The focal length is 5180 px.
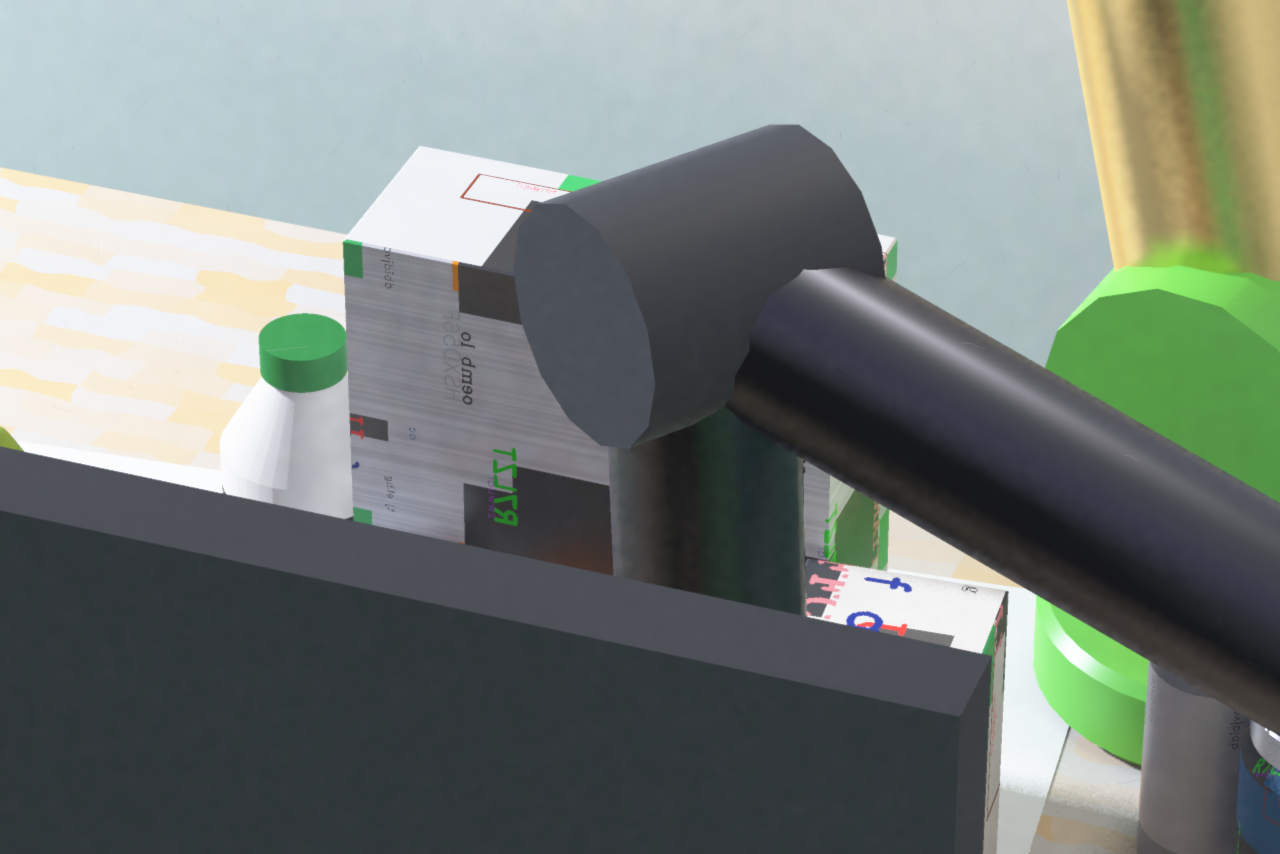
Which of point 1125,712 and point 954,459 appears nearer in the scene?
point 954,459

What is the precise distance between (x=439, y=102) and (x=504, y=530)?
0.525 metres

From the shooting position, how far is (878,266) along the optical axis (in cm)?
141.9

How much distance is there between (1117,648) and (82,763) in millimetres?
813

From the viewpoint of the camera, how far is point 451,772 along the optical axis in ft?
3.253

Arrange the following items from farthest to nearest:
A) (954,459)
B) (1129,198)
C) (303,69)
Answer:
(303,69) > (1129,198) > (954,459)

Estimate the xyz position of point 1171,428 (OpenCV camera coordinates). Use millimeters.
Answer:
(177, 1, 1722)

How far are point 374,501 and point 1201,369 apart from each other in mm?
278

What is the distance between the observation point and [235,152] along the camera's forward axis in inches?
89.01

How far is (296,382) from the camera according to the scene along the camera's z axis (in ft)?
5.752

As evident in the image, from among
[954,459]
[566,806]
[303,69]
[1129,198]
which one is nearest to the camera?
[566,806]

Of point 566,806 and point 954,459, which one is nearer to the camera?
point 566,806

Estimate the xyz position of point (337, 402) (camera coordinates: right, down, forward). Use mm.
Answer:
(-103, -8, 1763)

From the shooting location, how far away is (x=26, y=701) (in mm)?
1021

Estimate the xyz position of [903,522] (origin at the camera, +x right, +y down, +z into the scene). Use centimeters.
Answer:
(9.8, 3.5, 191.6)

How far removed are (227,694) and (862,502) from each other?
71.6 cm

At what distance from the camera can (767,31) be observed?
213.1 centimetres

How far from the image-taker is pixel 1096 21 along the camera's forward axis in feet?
5.511

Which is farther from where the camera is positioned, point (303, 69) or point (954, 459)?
point (303, 69)

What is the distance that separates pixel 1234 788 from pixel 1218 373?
137 millimetres

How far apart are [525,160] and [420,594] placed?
48.99 inches

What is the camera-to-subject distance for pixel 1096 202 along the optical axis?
2119mm

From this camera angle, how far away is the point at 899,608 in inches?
64.84
